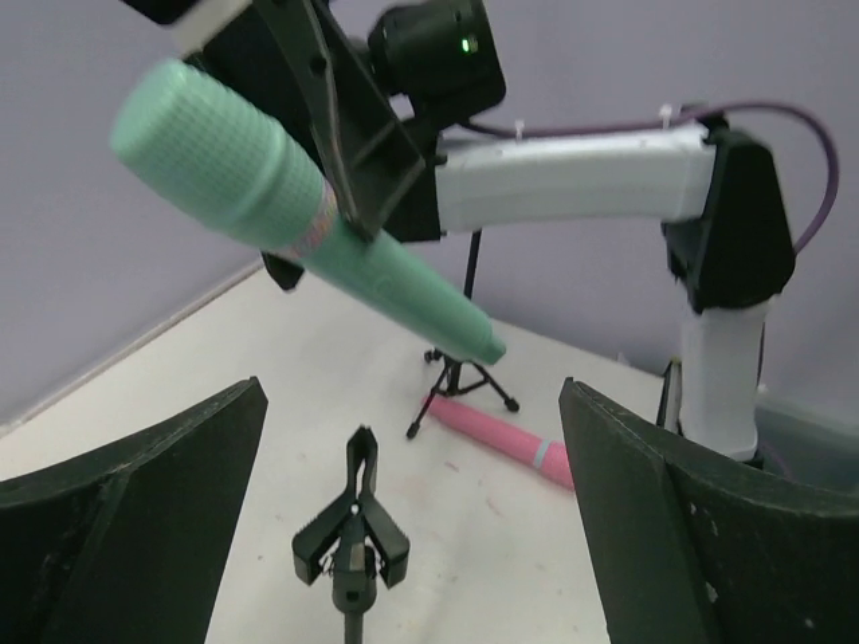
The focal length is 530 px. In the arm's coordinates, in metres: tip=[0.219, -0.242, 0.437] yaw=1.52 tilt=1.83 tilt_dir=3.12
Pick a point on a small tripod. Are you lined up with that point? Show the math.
Small tripod: pixel (356, 522)
Going straight down, the gripper lands: below the picture
Gap right in the picture ≈ -0.019 m
Gap up in the picture ≈ 0.035 m
Picture right, in the arm's axes = (cos(yaw), sin(yaw)) = (cos(1.52), sin(1.52)) = (0.051, 0.999)
Picture up, in the arm's axes = (-sin(yaw), cos(yaw)) = (-0.999, 0.051)
Move = gap right × picture right + gap up × picture up = -0.019 × (0.051, 0.999) + 0.035 × (-0.999, 0.051) = (-0.036, -0.017) m
Target = tip + move = (0.219, -0.242) + (-0.036, -0.017) = (0.183, -0.259) m
Distance to move = √((-0.036)² + (-0.017)²) = 0.040 m
Lined up (within 0.02 m)? 0.040 ≥ 0.02, so no
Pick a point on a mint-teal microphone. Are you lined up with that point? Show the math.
Mint-teal microphone: pixel (192, 140)
Going straight down, the gripper lands: below the picture
Gap right in the picture ≈ -0.069 m
Gap up in the picture ≈ 0.047 m
Picture right, in the arm's axes = (cos(yaw), sin(yaw)) = (cos(1.52), sin(1.52)) = (0.051, 0.999)
Picture up, in the arm's axes = (-sin(yaw), cos(yaw)) = (-0.999, 0.051)
Move = gap right × picture right + gap up × picture up = -0.069 × (0.051, 0.999) + 0.047 × (-0.999, 0.051) = (-0.050, -0.067) m
Target = tip + move = (0.219, -0.242) + (-0.050, -0.067) = (0.169, -0.309) m
Distance to move = √((-0.050)² + (-0.067)²) = 0.084 m
Lined up (within 0.02 m)? 0.084 ≥ 0.02, so no
